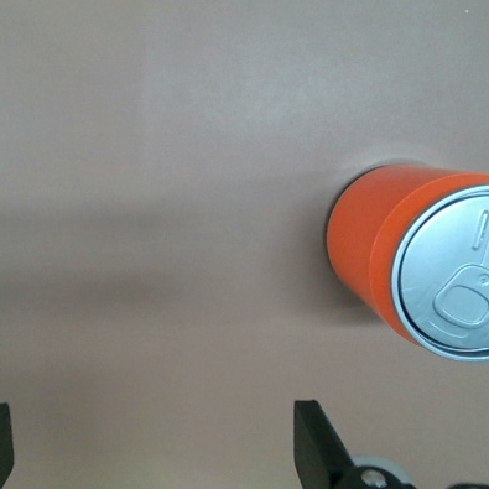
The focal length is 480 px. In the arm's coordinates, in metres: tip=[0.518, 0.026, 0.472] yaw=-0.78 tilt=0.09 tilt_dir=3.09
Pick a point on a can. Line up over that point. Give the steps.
Can: at (461, 256)
Going straight down, the gripper lands at: (197, 216)
Gap right in the picture ≈ 0.240 m
Gap up in the picture ≈ -0.008 m
Picture right, in the arm's axes = (cos(yaw), sin(yaw)) = (cos(-0.78), sin(-0.78)) = (0.711, -0.703)
Picture up, in the arm's axes = (-sin(yaw), cos(yaw)) = (0.703, 0.711)
Move = gap right * picture right + gap up * picture up = 0.240 * (0.711, -0.703) + (-0.008) * (0.703, 0.711) = (0.165, -0.174) m
Goal = tip + move = (0.518, 0.026) + (0.165, -0.174) = (0.683, -0.148) m
Distance to move = sqrt(0.165^2 + (-0.174)^2) = 0.240 m
Already lined up (within 0.02 m)? 0.240 >= 0.02, so no
